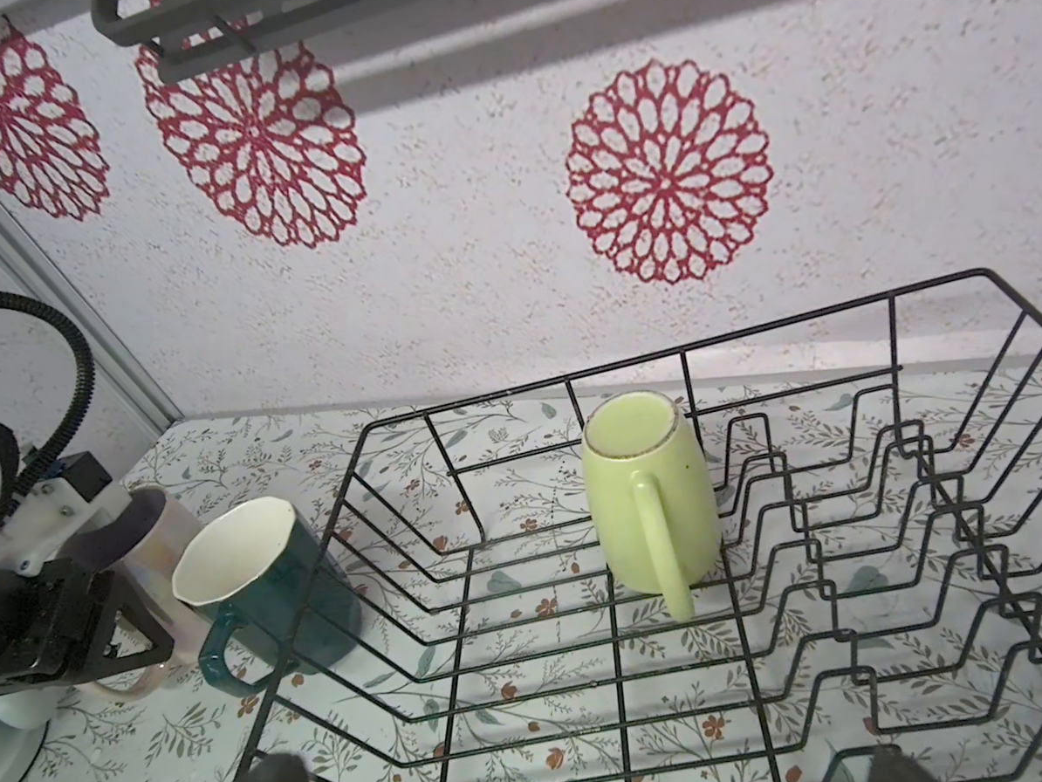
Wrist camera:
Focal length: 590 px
How wide is the mug located at x=640, y=452 where the fingers would close on it?

0.074 m.

Tell me the distance from the viewpoint to the dish rack.

0.355 m.

Tell me the distance from the camera to the mug located at x=640, y=452.

0.322 m.

